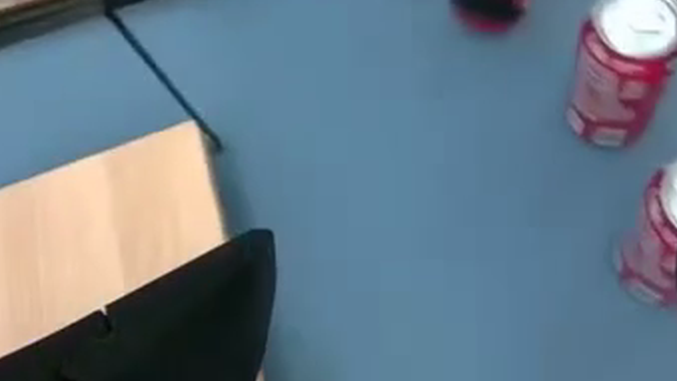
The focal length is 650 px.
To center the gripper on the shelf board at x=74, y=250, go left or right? Left.
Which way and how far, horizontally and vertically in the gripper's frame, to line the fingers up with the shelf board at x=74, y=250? 245 mm to the left, then 161 mm down.
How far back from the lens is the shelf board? 438 mm.
